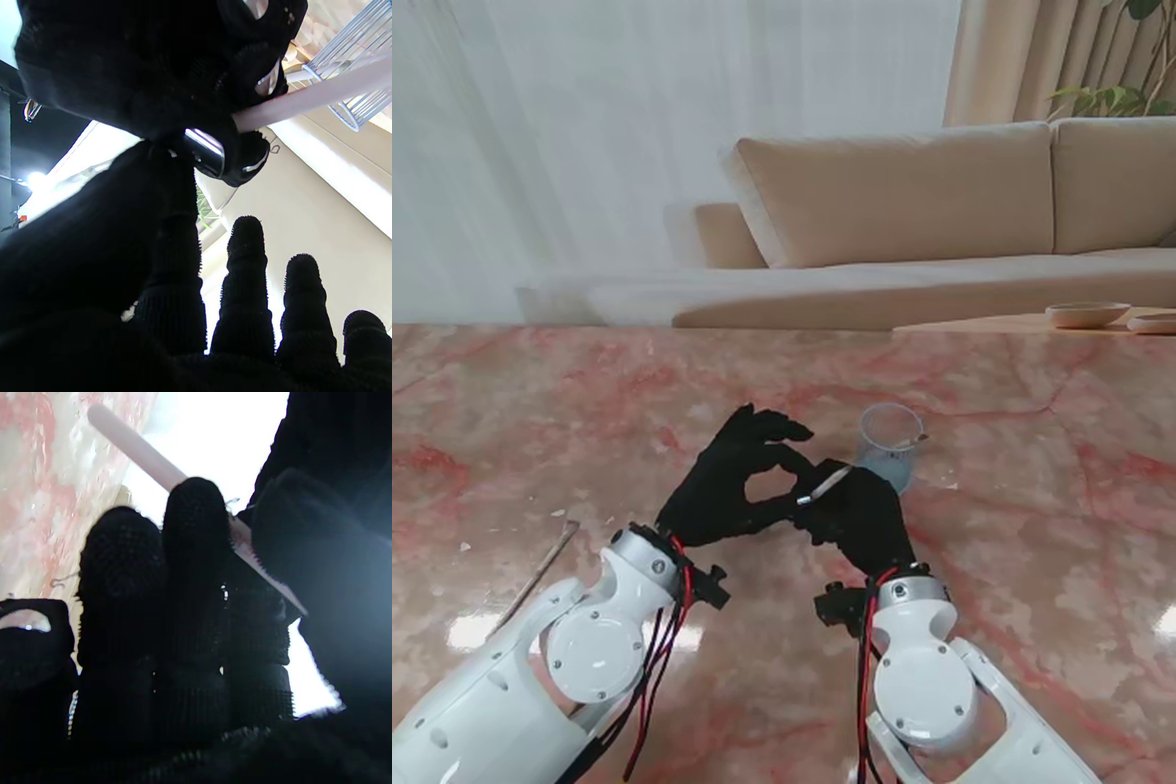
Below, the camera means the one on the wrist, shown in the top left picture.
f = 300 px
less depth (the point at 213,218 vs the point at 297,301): point at 297,301
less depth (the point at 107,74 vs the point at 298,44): point at 107,74
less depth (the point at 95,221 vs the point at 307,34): point at 95,221
